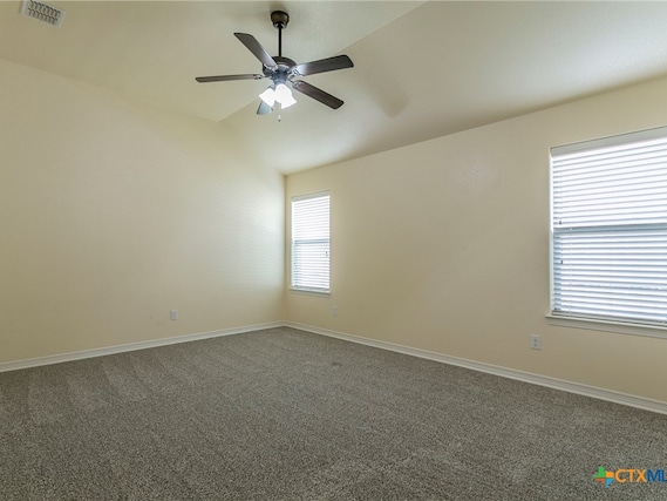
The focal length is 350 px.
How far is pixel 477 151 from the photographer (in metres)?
3.61

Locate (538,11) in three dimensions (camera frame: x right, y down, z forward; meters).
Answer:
(1.37, -1.61, 2.41)

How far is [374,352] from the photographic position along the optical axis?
165 inches

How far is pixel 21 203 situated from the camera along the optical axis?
3.39 metres

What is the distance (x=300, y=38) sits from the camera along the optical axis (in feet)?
9.60

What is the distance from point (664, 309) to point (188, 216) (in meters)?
4.89

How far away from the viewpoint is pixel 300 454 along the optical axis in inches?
79.1

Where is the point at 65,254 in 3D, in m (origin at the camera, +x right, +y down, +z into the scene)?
(-2.90, 0.04, 3.65)

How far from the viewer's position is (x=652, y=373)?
2.71 m

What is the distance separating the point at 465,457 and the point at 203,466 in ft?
4.82

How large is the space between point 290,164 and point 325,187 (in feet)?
2.32

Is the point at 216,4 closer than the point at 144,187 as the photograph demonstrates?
Yes

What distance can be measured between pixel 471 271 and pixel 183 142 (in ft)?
12.8

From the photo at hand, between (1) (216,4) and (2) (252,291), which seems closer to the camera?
(1) (216,4)

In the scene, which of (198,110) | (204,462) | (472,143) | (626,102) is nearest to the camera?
(204,462)

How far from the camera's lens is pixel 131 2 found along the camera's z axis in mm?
2552

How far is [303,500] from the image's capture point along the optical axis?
64.3 inches

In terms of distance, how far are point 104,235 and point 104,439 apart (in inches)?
101

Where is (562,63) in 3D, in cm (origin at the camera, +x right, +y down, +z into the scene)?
(173, -141, 272)

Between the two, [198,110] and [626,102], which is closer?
[626,102]

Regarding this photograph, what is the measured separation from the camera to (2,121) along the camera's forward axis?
10.8 feet

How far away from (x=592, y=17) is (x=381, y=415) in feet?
9.94

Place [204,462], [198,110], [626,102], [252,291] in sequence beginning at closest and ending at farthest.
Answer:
[204,462] < [626,102] < [198,110] < [252,291]
